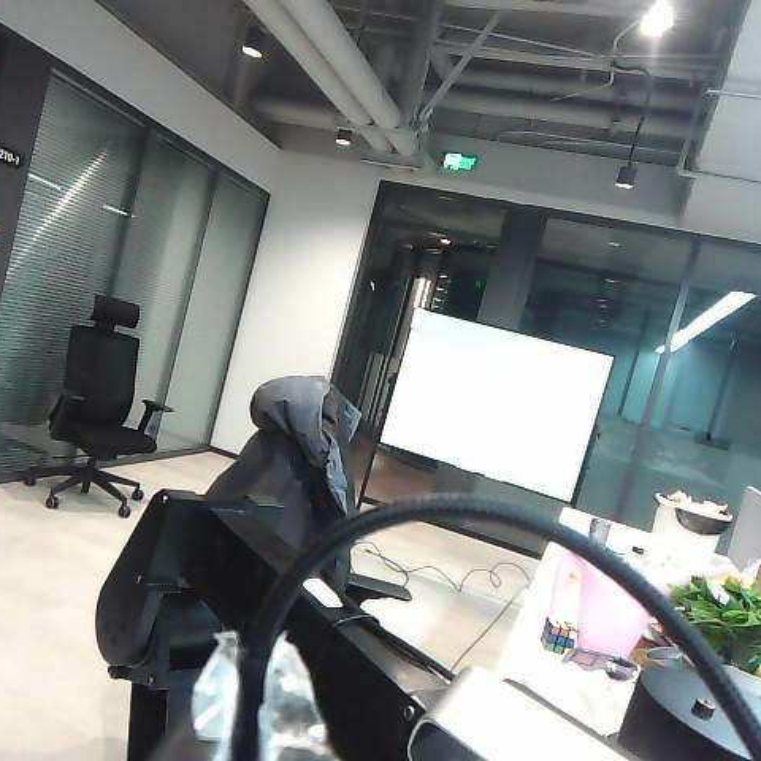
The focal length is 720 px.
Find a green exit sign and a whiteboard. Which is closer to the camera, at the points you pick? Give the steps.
Green exit sign: at (458, 162), depth ≈ 457.2 cm
Whiteboard: at (493, 403), depth ≈ 297.3 cm
Depths: 297.3 < 457.2
Answer: whiteboard
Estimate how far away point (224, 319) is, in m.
4.90
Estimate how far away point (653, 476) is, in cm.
406.3
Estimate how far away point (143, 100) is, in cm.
371.3
